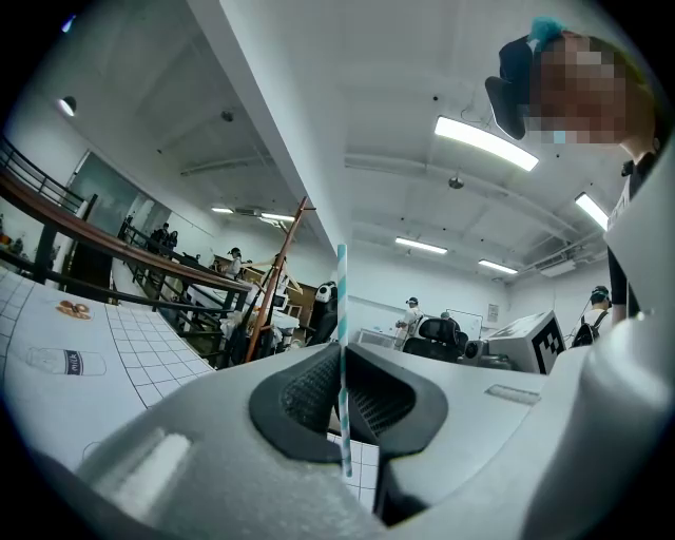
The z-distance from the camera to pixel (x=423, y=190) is 2.6 m.
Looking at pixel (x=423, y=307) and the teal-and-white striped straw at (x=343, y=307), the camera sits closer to the teal-and-white striped straw at (x=343, y=307).
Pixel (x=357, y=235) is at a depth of 4.8 m.
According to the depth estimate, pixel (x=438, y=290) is 4.2 m from the camera.
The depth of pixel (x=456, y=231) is 3.3 m.
